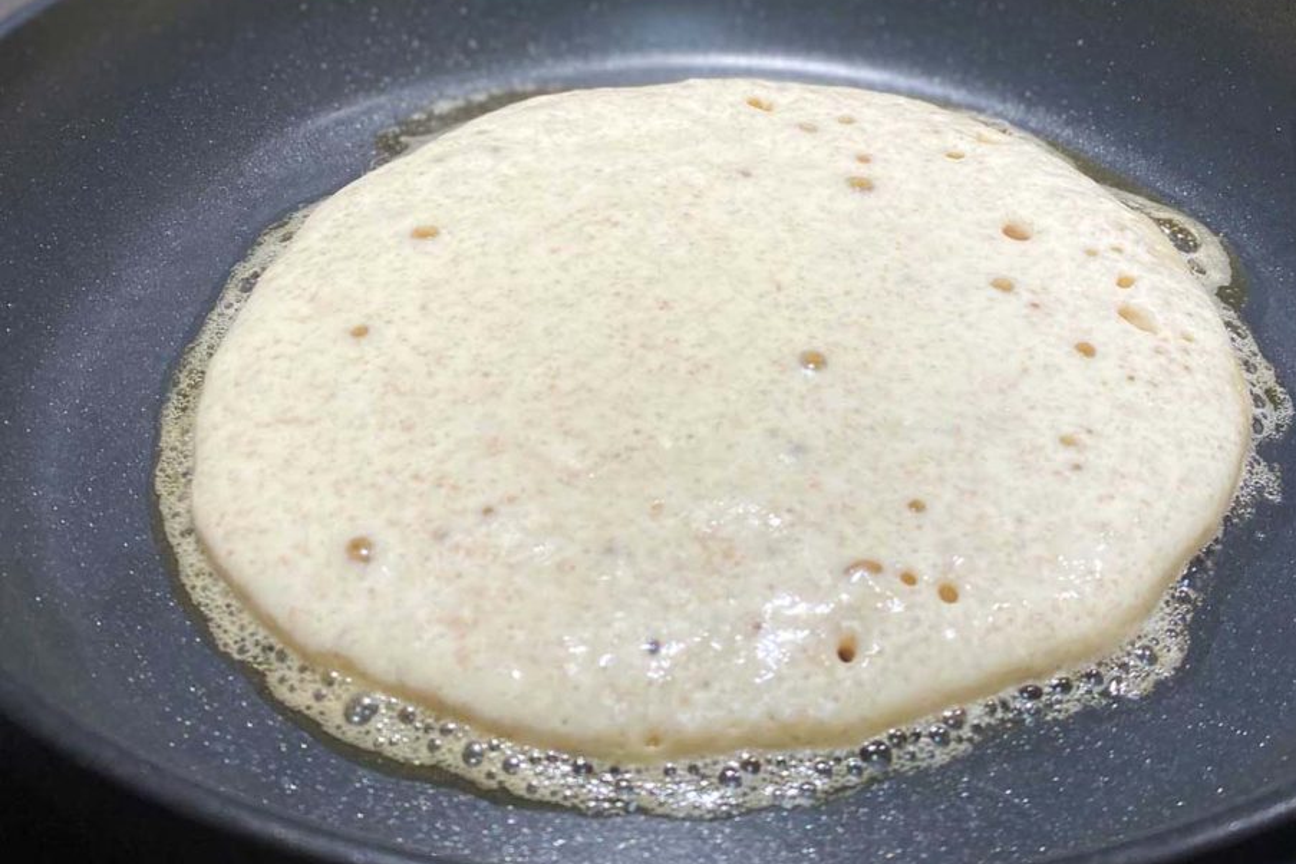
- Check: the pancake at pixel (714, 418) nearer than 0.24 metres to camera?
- nope
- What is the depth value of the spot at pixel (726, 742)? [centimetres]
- 40.8 centimetres, roughly.
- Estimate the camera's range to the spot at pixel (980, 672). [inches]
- Depth: 16.4 inches.
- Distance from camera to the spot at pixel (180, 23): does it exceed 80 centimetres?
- nope
